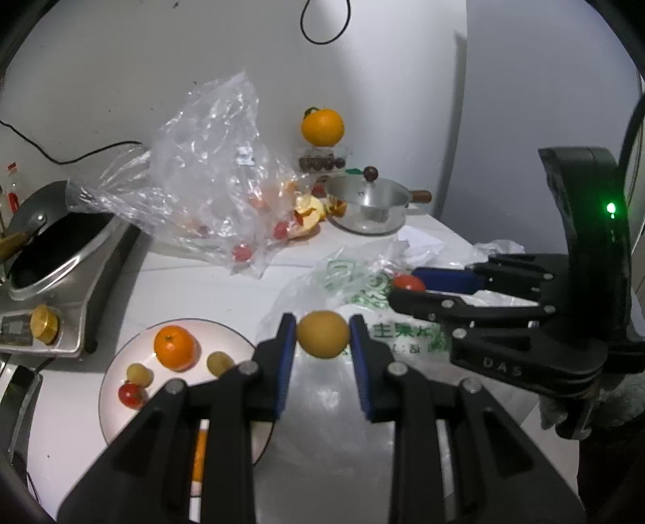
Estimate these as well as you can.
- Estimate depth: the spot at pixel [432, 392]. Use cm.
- 6.9 cm
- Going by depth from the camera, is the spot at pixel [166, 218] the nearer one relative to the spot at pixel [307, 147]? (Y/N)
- Y
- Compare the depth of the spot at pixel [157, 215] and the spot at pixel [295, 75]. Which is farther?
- the spot at pixel [295, 75]
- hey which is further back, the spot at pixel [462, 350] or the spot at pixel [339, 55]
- the spot at pixel [339, 55]
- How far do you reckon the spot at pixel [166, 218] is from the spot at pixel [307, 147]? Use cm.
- 34.2 cm
